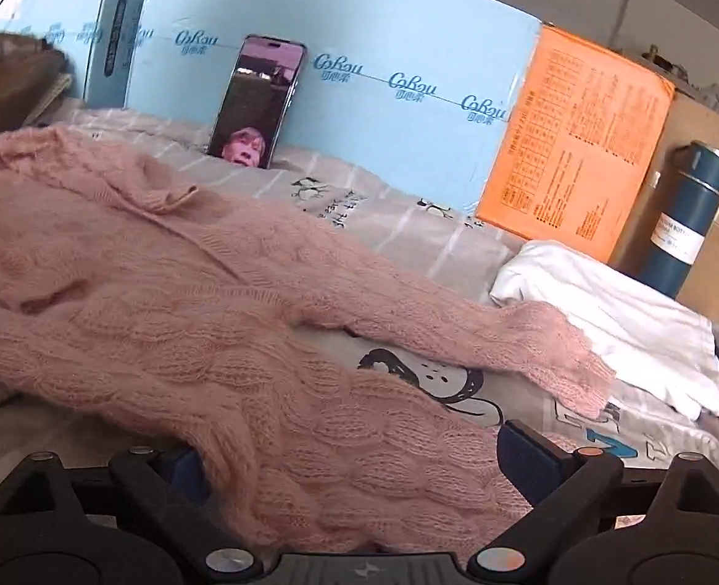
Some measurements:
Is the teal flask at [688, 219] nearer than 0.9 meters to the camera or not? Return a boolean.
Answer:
true
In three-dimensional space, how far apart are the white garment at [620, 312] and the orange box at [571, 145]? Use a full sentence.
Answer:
The orange box at [571, 145] lies at a distance from the white garment at [620, 312] of about 0.266 meters.
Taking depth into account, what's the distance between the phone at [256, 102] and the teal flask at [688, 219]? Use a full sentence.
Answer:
Measured in 3D, the distance from the phone at [256, 102] to the teal flask at [688, 219] is 0.512 meters.
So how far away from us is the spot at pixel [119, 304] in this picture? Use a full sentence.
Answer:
The spot at pixel [119, 304] is at a depth of 0.182 meters.
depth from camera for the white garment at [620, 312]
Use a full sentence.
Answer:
The depth of the white garment at [620, 312] is 0.364 meters.
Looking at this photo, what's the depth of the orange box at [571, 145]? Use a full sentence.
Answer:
Measured from the camera, the orange box at [571, 145] is 0.527 meters away.
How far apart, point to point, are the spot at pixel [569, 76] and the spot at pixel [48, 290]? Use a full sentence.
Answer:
The straight-line distance between the spot at pixel [569, 76] and the spot at pixel [48, 290] is 0.585 meters.
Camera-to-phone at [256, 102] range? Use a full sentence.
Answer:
The estimated depth of the phone at [256, 102] from the camera is 0.465 meters.
